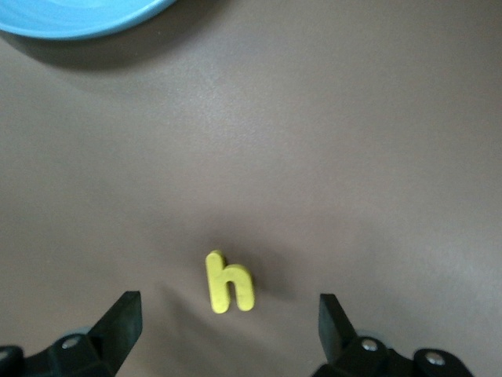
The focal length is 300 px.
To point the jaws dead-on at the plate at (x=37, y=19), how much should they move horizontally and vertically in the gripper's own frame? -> Left 11.2 cm / up 15.5 cm.
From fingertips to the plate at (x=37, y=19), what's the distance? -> Around 19.3 cm.
